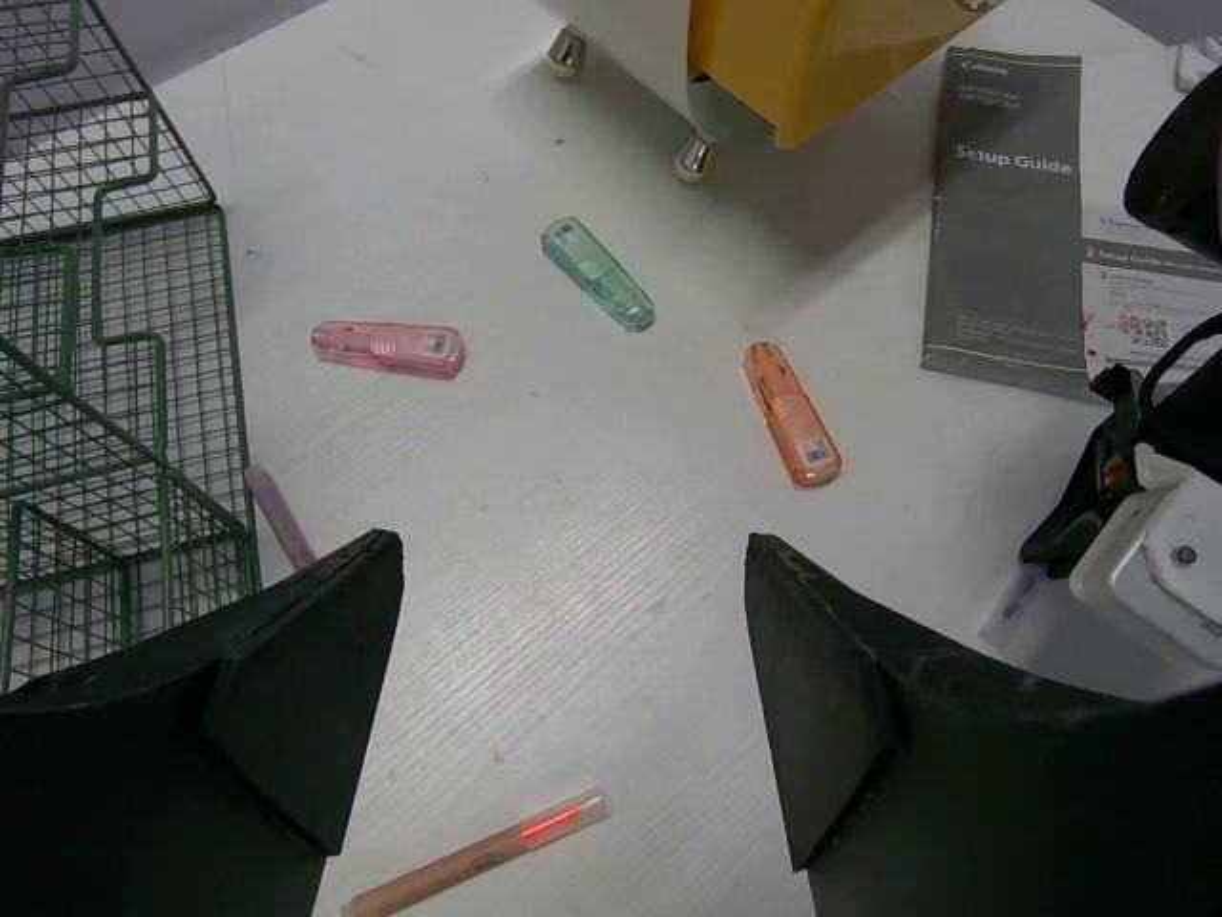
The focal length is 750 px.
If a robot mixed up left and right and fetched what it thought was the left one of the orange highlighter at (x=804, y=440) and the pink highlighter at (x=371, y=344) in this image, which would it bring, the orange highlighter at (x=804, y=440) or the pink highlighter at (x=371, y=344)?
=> the orange highlighter
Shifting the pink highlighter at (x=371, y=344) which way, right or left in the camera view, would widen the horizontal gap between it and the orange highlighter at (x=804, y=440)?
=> left
